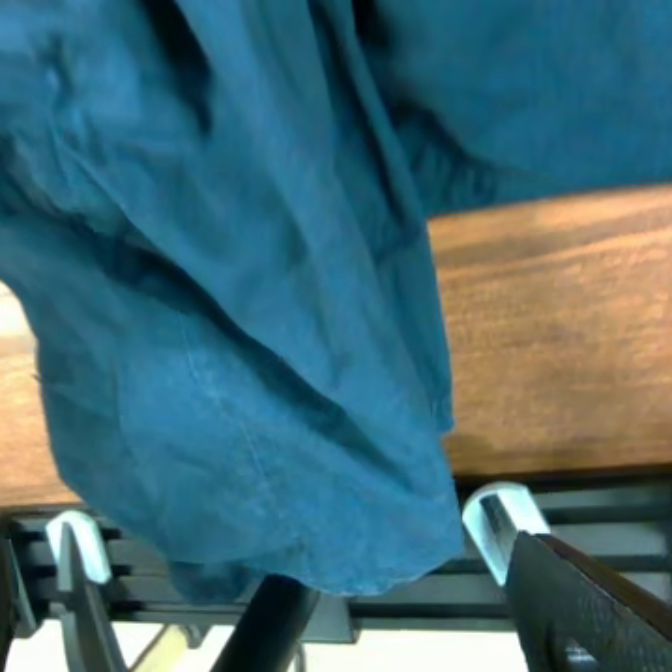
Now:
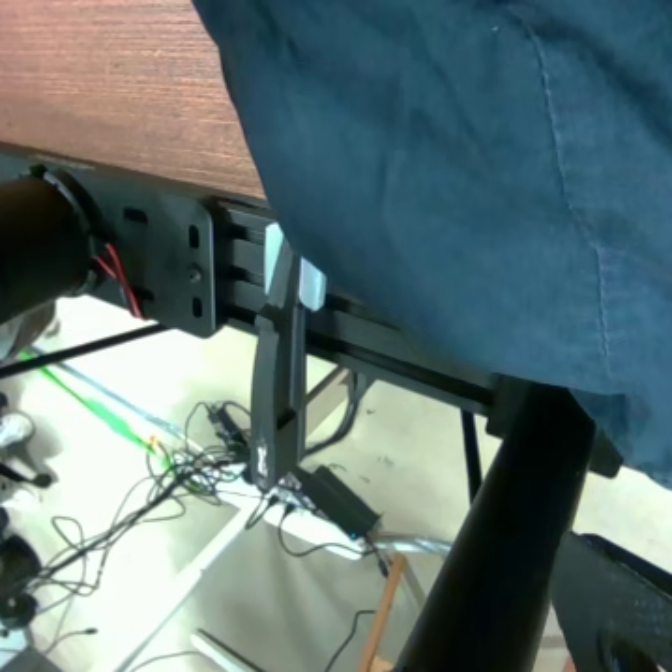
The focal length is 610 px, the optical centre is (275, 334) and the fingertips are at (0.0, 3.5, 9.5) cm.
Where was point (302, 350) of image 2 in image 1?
[106, 619]
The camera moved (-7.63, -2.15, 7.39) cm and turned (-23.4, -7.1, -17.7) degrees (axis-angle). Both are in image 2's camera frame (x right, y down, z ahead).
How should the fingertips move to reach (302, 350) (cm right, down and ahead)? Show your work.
Match in image 1: (106, 619)
Lens distortion: small
Without the rotation = (106, 619) rotated by (23.4, 7.1, 17.7) degrees = (161, 305)
Shift in x = 161 - 302 = -141 px
Pixels from centre = 161 - 275 = -114 px
Depth = (focal length · move right - pixels from centre · move ahead) / shift = (610 · (-7.63) - (-114) · 7.39) / (-141) = (-4654.3 - (-842.46)) / (-141) = -3811.84 / (-141) = 27.0 cm
Right of the camera = (x - centre x) · depth / focal length = (302 - 275) · 27.0 / 610 = 1.2 cm
Down from the camera = (y - centre y) · depth / focal length = (350 - 334) · 27.0 / 610 = 0.7 cm
From the fingertips = (right, down, depth) - fingertips = (1.2, 0.7, 27.0) - (0.0, 3.5, 9.5) = (1.2, -2.8, 17.5) cm
Is that point where the fingertips would close? no
